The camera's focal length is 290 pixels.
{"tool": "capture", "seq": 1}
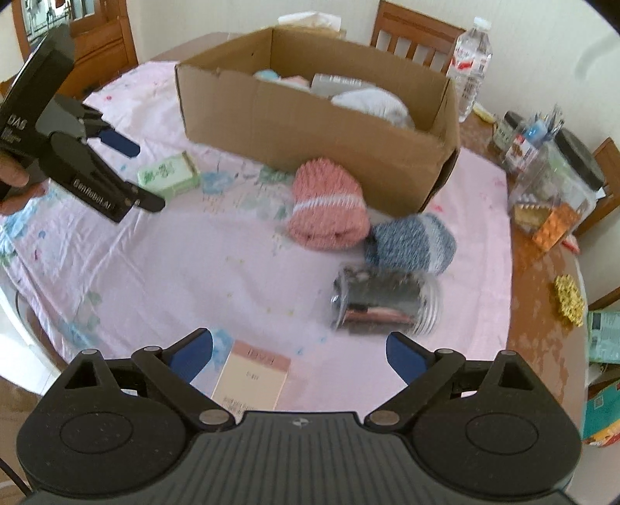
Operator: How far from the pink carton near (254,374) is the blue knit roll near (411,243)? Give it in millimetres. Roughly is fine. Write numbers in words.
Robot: one hundred fifty-eight millimetres
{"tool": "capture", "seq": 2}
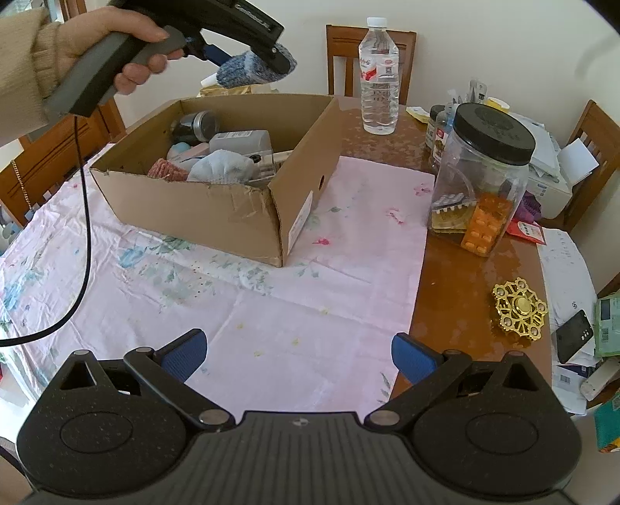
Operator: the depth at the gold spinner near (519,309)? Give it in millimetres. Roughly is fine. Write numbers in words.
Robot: two hundred thirty-one millimetres
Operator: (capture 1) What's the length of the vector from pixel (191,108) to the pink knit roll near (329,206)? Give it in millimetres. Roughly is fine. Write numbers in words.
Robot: one hundred ninety-six millimetres
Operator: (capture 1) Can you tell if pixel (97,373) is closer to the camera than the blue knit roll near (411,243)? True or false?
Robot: true
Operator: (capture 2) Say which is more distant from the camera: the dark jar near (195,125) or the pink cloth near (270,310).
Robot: the dark jar
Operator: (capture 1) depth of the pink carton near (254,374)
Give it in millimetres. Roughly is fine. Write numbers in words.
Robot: one hundred seventy-three millimetres
